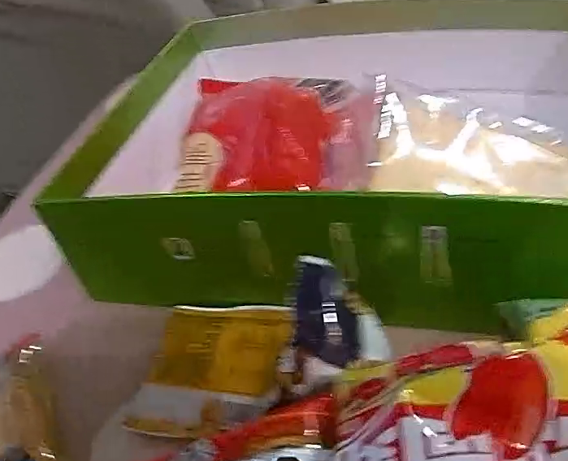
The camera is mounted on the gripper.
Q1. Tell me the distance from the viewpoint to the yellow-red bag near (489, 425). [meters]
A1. 0.14

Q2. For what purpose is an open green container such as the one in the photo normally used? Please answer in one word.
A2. Storage

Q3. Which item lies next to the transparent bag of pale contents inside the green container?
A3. A red packet

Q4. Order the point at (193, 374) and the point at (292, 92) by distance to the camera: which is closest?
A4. point at (193, 374)

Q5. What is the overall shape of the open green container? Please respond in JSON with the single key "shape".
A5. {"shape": "rectangular"}

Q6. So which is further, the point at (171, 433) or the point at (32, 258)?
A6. point at (32, 258)

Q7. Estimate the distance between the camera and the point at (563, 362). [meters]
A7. 0.14

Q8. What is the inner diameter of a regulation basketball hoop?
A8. 18 inches (about 46 cm)

